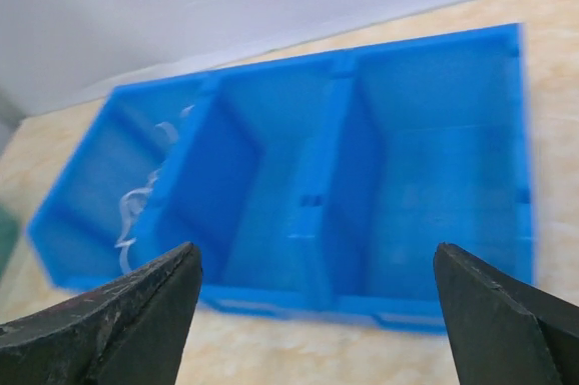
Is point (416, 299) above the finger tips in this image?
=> No.
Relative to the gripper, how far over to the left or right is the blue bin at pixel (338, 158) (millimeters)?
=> 10 mm to the right.
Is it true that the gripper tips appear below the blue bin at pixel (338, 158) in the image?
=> Yes.
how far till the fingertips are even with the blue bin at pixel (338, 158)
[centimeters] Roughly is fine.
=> Approx. 16 cm.
